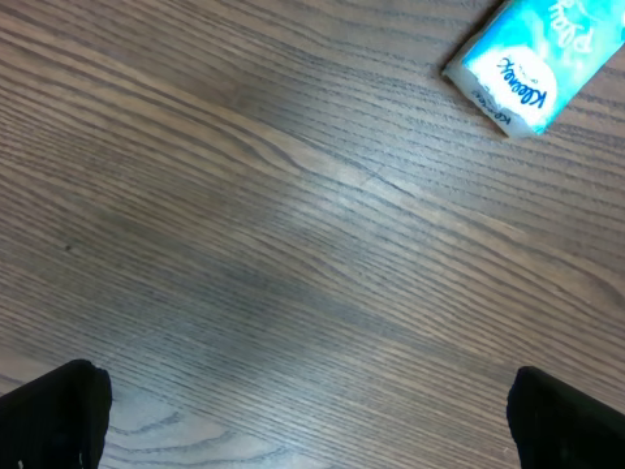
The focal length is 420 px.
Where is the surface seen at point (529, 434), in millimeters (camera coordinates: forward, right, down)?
(88, 45, 42)

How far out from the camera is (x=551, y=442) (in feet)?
0.266

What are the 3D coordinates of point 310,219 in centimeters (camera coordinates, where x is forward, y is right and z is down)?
(22.1, -0.1, -0.8)

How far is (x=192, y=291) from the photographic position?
22.2cm

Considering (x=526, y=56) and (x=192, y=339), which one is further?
(x=192, y=339)

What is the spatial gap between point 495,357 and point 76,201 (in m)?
0.241

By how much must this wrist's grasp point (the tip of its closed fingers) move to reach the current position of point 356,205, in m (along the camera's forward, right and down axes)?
(0.127, 0.025, -0.049)

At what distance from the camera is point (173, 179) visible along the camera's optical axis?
21.3 cm

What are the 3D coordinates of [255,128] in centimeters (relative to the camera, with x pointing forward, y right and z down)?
(21.3, -2.9, -5.3)

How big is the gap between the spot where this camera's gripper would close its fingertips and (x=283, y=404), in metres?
0.153

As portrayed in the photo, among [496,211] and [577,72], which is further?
[496,211]

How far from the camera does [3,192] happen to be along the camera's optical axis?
208 millimetres

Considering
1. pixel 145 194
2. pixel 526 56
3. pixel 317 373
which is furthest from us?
pixel 317 373

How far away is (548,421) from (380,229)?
14.9 centimetres

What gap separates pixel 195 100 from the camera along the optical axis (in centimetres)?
20.9

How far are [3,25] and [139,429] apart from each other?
8.53 inches

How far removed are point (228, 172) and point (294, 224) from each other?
43 mm

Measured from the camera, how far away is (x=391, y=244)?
22.6 centimetres

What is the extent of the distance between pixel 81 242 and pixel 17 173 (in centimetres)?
4.6

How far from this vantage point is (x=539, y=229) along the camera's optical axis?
231mm

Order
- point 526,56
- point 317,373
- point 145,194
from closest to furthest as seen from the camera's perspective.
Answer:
point 526,56 → point 145,194 → point 317,373

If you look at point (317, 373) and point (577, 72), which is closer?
point (577, 72)

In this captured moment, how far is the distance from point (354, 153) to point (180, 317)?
0.126 meters

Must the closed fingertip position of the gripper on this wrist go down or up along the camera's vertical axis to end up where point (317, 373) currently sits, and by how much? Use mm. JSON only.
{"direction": "down", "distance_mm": 43}

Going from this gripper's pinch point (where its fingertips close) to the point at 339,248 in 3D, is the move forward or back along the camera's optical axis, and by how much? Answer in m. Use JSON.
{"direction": "forward", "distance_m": 0.129}

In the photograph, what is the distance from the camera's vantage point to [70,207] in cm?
21.1

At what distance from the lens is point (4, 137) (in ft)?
0.671
